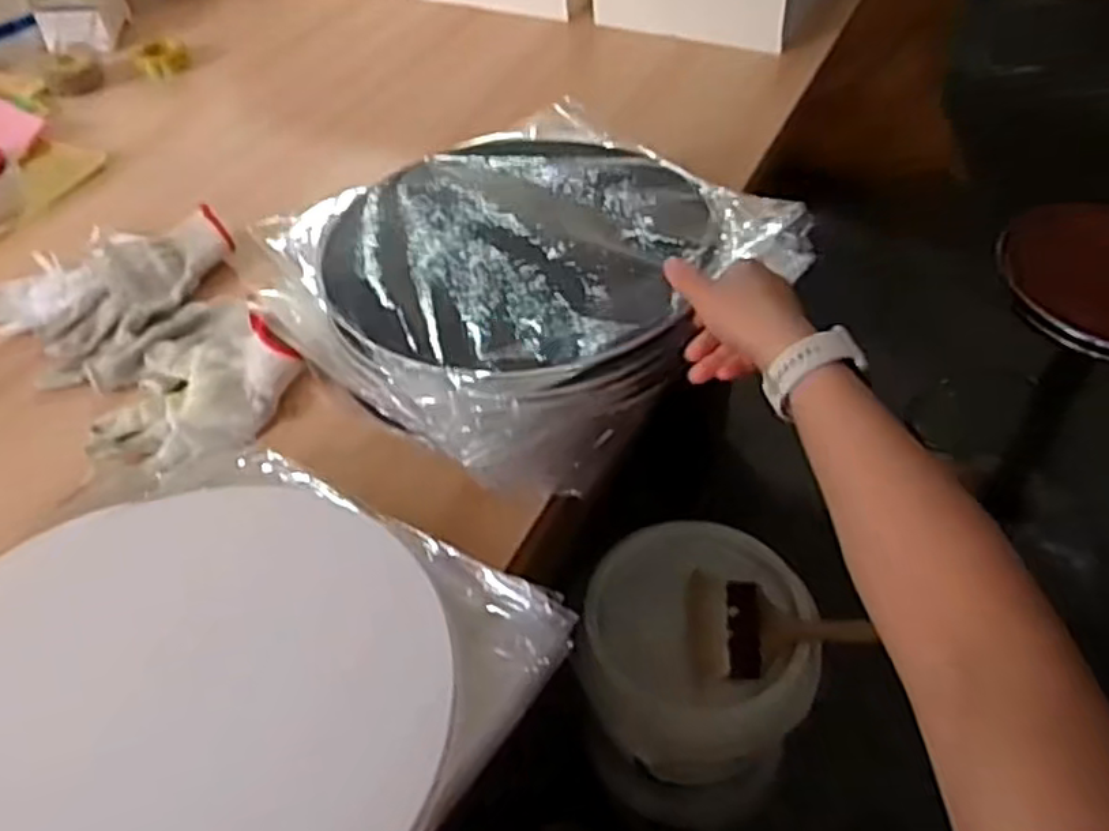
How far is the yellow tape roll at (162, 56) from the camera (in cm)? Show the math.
Edges: (134, 58), (191, 58)
Real size: about 7.5 cm
Apparent size = 191 - 134 = 57 px
Focal length: about 890 px
Distance = focal length * real size / apparent size = 890 * 7.5 / 57 = 117.1 cm
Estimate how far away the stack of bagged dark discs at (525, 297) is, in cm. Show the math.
Edges: (236, 265), (814, 258)
Real size: about 46.5 cm
Apparent size = sqrt((814 - 236)^2 + (265 - 258)^2) = 578 px
Distance = focal length * real size / apparent size = 890 * 46.5 / 578 = 71.6 cm
